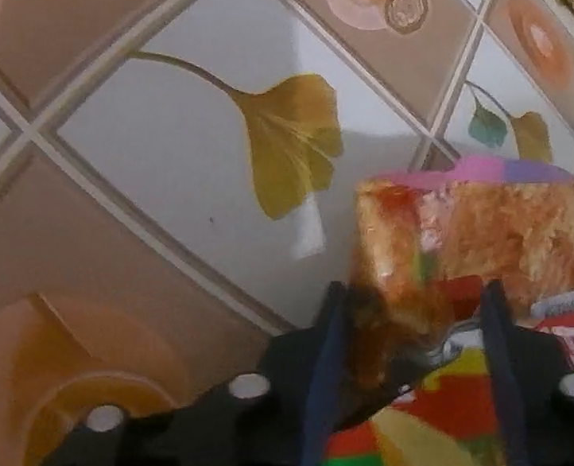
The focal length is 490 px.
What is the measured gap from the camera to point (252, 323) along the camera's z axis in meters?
0.12

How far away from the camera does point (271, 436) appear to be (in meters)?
0.07

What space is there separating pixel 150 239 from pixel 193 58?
0.174 feet

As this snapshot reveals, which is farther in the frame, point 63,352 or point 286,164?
point 286,164

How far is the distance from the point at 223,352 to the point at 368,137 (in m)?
0.09

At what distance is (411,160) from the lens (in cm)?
16.8

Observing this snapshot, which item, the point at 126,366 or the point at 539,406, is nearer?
the point at 539,406

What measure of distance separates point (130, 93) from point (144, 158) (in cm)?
1.8

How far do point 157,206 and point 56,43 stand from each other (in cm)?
5.1

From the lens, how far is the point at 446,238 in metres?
0.13

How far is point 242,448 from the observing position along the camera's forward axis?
2.82 inches

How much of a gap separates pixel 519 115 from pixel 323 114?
0.12 meters

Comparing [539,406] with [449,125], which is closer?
[539,406]

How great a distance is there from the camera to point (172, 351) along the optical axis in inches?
4.40

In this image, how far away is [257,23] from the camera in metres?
0.15

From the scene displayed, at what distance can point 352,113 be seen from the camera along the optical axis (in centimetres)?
15.9

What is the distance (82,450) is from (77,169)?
0.211 ft

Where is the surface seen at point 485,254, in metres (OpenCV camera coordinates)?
(0.055, 0.007, 0.129)

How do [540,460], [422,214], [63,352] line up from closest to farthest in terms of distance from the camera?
[540,460]
[63,352]
[422,214]

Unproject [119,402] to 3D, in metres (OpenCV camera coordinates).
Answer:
(-0.039, 0.038, 0.102)

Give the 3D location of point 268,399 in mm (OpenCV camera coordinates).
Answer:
(-4, 28, 80)

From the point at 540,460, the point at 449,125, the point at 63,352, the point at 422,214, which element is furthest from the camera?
the point at 449,125

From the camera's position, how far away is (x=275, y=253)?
0.13 meters
